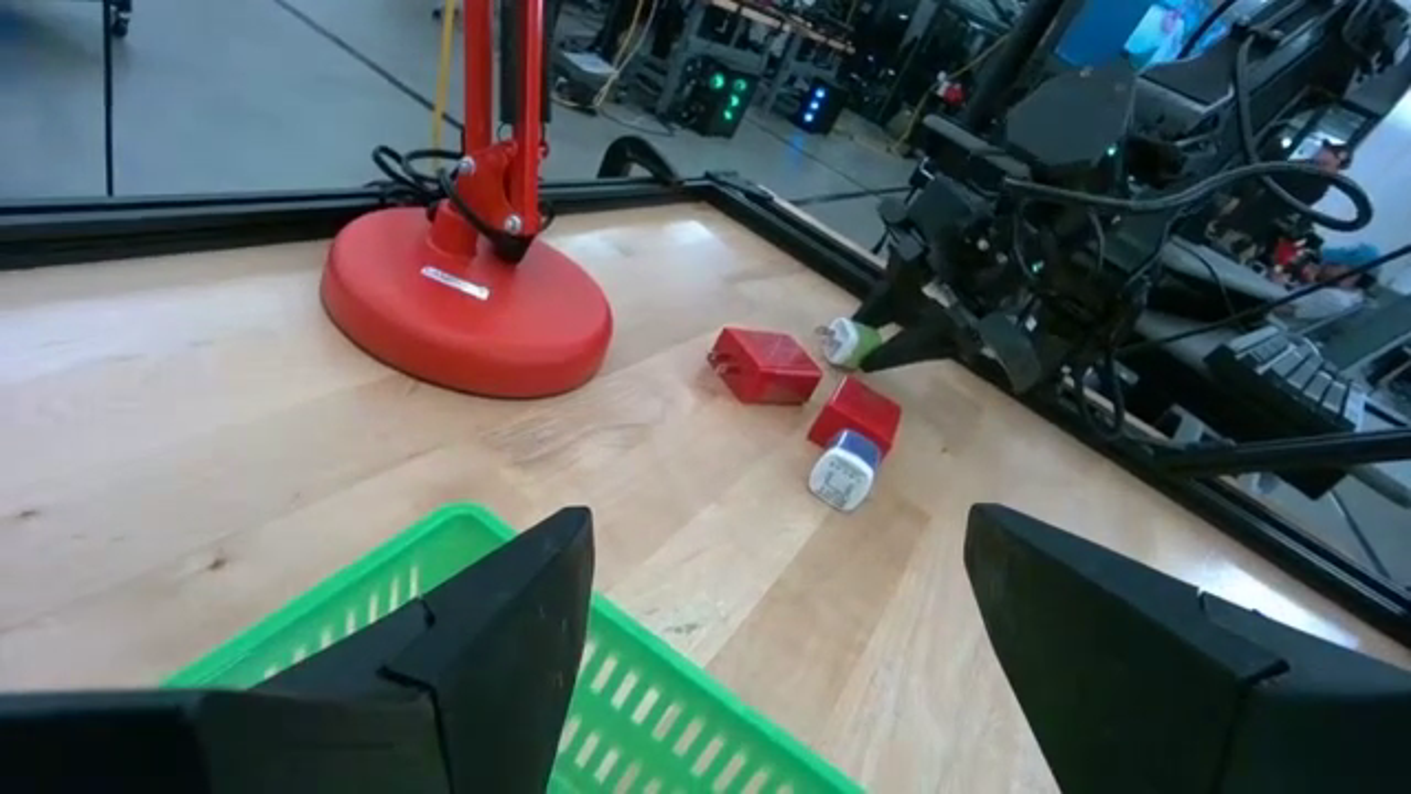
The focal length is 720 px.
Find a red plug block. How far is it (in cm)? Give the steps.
Location: (761, 362)
Edge pixels: (707, 361), (821, 374)
Size in the image = sqrt((821 - 707)**2 + (374 - 361)**2) = 115 px
Real size ~ 7.1 cm
Depth = focal length * real size / size in the image = 720 * 7.1 / 115 = 44.5 cm
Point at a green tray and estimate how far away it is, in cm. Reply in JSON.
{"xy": [664, 735], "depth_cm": 18.3}
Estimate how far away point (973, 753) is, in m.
0.281
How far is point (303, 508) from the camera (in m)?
0.241
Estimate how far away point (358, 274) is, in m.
0.323
